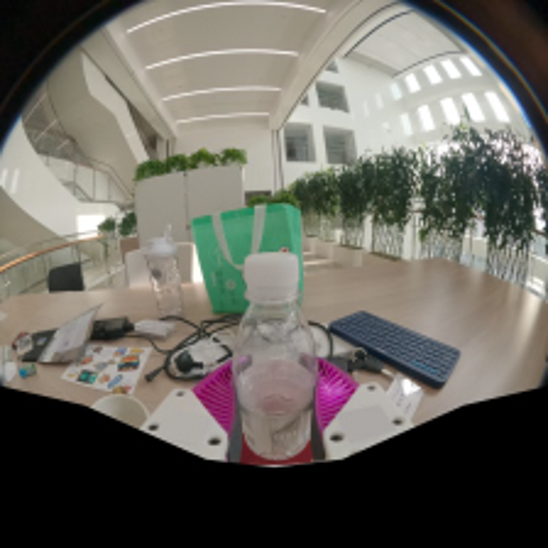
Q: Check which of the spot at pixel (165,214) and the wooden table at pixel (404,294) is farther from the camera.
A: The spot at pixel (165,214)
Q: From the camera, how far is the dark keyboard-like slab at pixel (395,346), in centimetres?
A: 31.9 centimetres
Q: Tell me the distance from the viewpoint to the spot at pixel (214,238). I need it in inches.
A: 19.1 inches
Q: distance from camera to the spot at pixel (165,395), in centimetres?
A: 24.9 centimetres
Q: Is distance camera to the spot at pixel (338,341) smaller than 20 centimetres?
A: No
